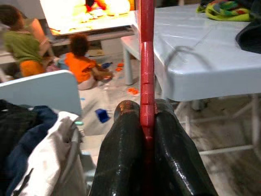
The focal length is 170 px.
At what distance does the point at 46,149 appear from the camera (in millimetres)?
276

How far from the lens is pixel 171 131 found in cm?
6.4

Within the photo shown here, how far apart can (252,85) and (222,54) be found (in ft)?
0.217

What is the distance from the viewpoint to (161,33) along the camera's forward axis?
0.402 metres

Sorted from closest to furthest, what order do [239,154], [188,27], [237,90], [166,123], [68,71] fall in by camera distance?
[166,123] < [237,90] < [188,27] < [68,71] < [239,154]

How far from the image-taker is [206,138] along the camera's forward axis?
1054 millimetres

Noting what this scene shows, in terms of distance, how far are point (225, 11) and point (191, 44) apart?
246 millimetres

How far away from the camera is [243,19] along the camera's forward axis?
16.96 inches

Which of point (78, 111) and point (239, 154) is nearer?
point (78, 111)

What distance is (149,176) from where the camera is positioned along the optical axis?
2.65 inches

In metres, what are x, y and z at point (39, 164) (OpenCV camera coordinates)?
(-0.148, 0.107, 0.263)

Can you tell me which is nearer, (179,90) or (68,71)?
(179,90)

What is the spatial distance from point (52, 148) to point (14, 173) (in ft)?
0.223

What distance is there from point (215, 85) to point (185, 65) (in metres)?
0.050

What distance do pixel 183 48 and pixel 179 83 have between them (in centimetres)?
10.1

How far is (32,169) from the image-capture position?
0.261m

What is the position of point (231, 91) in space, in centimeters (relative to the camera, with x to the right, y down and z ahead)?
(14.2, -0.8, 23.2)

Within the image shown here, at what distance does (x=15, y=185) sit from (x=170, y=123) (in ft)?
0.994

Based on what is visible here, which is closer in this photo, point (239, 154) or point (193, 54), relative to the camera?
point (193, 54)

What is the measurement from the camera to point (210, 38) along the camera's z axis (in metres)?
0.334

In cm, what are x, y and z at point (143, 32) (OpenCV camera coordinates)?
(0.7, -3.5, 8.9)

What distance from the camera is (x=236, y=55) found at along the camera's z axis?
9.95 inches

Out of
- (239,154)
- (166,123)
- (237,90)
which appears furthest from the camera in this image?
(239,154)
